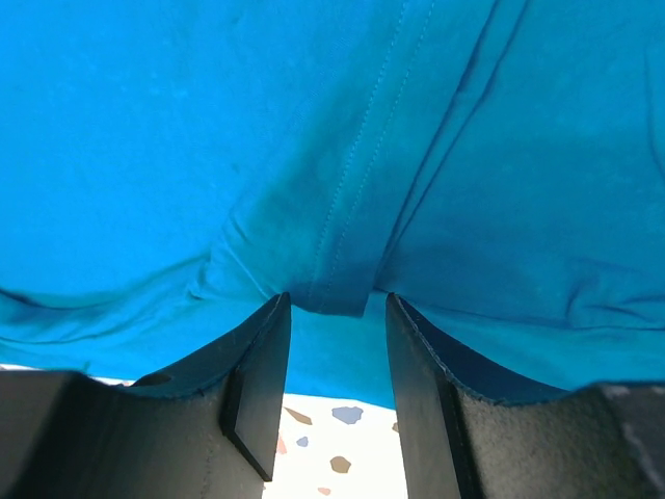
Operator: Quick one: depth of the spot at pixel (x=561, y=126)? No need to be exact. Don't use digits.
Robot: one hundred seventeen millimetres
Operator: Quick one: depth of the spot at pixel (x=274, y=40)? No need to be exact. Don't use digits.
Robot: one hundred thirty-seven millimetres
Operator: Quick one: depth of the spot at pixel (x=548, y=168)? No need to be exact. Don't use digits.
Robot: one hundred twenty-three millimetres
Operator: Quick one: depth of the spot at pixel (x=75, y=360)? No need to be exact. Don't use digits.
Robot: two hundred fifty-three millimetres
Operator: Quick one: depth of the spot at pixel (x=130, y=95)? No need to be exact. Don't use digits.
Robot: one hundred sixty-seven millimetres
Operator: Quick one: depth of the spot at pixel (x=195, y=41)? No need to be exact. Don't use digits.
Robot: one hundred forty-seven millimetres
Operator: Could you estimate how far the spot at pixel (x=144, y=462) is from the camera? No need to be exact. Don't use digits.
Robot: forty-seven millimetres
